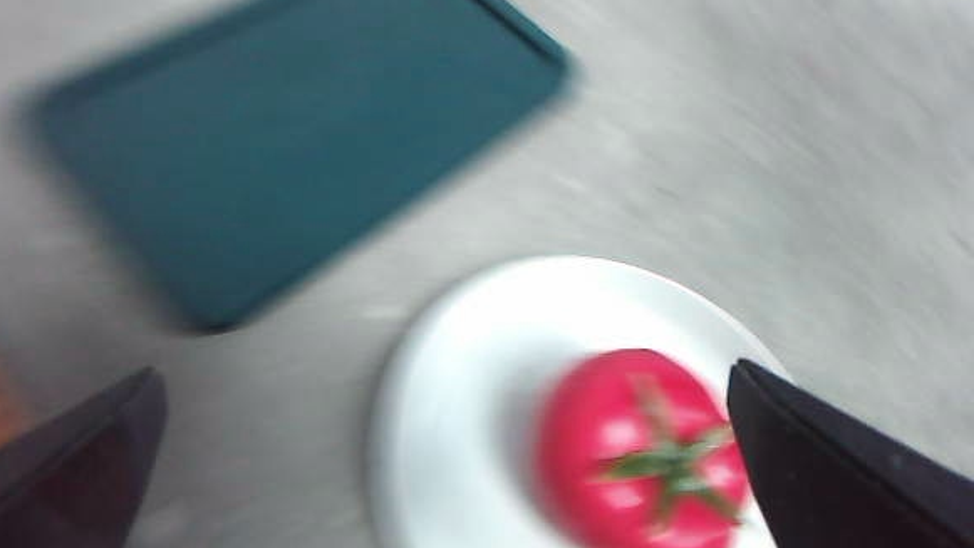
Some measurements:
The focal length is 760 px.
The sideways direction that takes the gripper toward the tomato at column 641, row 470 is right.
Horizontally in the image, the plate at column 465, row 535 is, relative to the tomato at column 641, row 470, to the left.
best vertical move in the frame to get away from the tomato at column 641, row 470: up
